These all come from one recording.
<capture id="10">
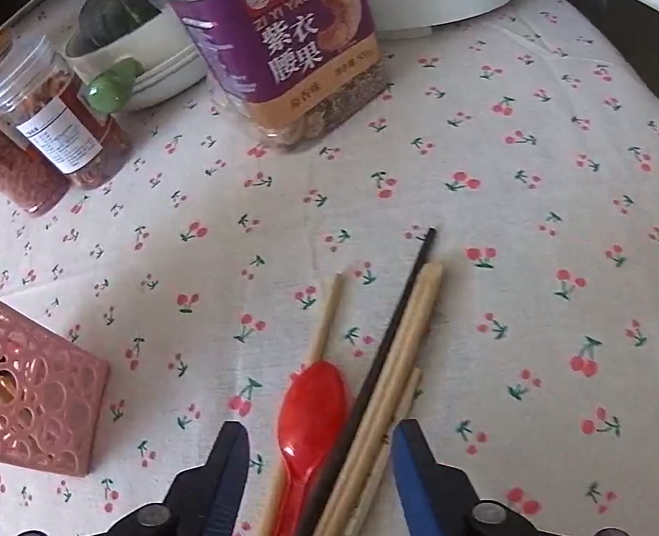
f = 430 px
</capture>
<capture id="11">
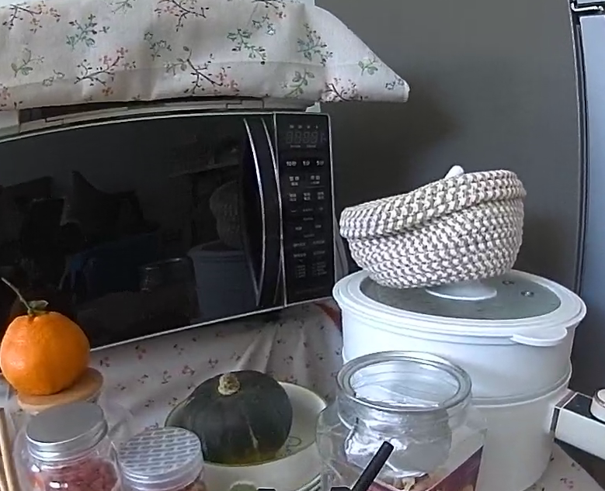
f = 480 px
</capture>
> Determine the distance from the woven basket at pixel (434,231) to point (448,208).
Around 2.3 cm.
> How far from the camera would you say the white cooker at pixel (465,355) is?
Around 32.5 cm.
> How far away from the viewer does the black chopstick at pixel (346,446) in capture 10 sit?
Around 16.0 cm.
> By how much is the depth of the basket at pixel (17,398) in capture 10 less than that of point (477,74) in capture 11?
44.8 cm.
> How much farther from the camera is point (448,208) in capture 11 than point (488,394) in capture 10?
20.7 cm.
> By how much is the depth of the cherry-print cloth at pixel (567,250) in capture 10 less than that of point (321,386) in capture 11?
48.4 cm.
